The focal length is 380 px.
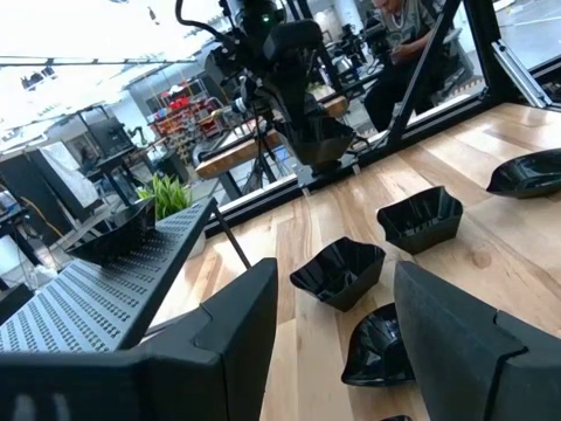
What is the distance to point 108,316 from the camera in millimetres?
314

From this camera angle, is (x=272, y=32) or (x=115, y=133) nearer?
(x=272, y=32)

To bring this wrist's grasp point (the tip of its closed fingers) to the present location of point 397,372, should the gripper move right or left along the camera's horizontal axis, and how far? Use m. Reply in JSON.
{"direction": "right", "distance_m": 0.069}

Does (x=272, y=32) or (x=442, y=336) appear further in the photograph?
(x=272, y=32)

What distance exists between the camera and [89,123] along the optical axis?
12.861 ft

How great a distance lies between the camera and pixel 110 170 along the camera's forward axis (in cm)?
363.4

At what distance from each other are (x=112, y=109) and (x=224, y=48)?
13.933ft

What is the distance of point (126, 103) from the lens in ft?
13.94

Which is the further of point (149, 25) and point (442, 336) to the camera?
point (149, 25)

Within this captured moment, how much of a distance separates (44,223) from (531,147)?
3637 mm

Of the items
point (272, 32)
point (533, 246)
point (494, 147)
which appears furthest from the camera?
point (494, 147)

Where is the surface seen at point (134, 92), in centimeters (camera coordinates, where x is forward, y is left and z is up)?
(424.1, 157.4, 127.9)

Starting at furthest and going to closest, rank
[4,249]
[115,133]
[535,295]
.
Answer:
1. [115,133]
2. [4,249]
3. [535,295]

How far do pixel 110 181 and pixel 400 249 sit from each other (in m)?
3.57

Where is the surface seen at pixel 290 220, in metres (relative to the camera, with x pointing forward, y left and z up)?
(0.653, -0.018, -0.017)

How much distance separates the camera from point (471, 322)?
2.65 inches

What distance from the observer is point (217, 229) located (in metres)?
0.77

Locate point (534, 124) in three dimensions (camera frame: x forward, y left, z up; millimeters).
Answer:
(537, -381, 129)

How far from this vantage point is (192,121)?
160.88 inches

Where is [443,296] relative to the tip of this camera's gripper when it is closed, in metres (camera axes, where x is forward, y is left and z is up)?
(-0.029, -0.017, 0.001)

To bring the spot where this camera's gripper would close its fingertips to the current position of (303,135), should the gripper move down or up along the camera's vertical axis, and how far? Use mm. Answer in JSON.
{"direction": "up", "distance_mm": 120}

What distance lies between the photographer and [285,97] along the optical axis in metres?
0.48

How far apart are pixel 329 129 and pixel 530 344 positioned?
1.564ft

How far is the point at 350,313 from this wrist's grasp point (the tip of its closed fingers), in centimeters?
27.4

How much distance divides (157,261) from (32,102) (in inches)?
185.28

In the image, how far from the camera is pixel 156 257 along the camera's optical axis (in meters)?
0.40

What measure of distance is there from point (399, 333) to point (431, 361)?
0.777 ft
